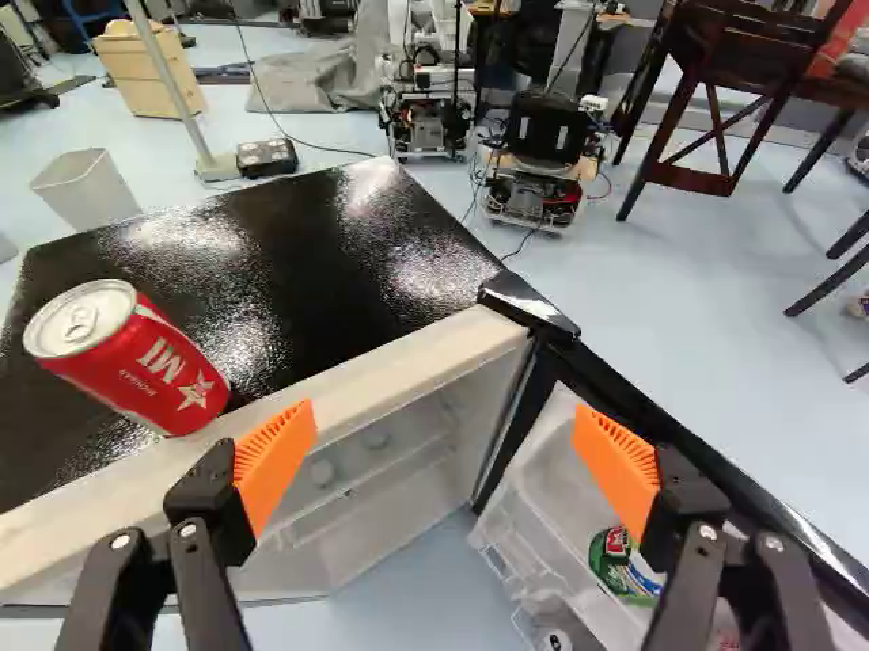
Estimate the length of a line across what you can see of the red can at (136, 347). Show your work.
Actual size ~ 6.2 cm
Edge pixels: (104, 402), (158, 311)
Size in pixels = sqrt((158 - 104)**2 + (402 - 311)**2) = 106 px
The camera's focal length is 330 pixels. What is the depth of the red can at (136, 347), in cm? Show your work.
Depth = focal length * actual size / size in pixels = 330 * 6.2 / 106 = 19.3 cm
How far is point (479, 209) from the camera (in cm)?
188.5
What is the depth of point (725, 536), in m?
0.105
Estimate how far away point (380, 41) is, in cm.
234.5
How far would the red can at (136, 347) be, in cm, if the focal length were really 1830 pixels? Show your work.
Depth = focal length * actual size / size in pixels = 1830 * 6.2 / 106 = 107.0 cm
